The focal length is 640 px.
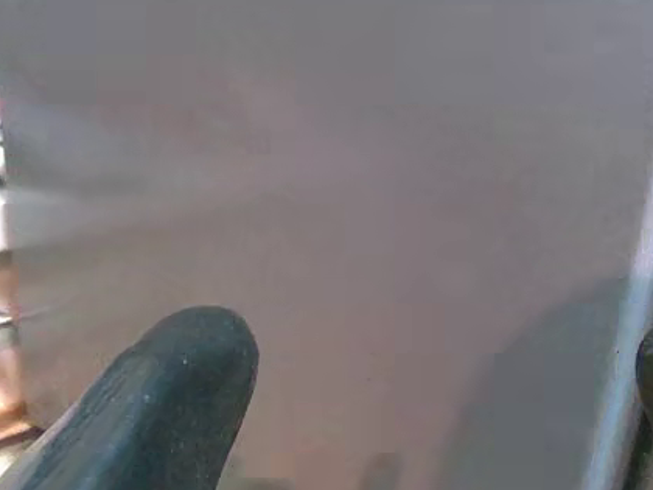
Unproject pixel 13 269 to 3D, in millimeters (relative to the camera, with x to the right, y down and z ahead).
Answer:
(-203, 17, 440)

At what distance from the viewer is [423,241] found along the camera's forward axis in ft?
0.89

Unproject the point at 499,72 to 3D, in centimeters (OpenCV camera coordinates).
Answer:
(6.6, -6.5, 23.9)

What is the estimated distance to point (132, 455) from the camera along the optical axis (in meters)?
0.06

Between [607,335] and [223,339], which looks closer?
[223,339]

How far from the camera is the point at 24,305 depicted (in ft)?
1.46

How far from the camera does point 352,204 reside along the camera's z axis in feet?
0.94

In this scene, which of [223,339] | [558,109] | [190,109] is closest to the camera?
[223,339]

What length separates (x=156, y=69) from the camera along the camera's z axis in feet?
1.08

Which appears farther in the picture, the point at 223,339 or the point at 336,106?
the point at 336,106

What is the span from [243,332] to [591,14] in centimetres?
18.5

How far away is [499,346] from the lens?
266mm

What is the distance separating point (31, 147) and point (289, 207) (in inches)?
7.27

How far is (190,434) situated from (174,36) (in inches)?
10.95

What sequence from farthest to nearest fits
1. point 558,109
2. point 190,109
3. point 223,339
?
1. point 190,109
2. point 558,109
3. point 223,339

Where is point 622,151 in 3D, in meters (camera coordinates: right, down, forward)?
(0.107, -0.034, 0.222)

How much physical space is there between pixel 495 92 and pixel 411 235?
0.229 ft

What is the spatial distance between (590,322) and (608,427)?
0.05 metres

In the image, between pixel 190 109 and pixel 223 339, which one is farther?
pixel 190 109

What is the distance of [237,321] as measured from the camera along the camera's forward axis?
9.9 cm

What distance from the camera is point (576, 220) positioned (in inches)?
9.30

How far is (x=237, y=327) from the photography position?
0.317ft

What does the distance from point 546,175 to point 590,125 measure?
0.02m
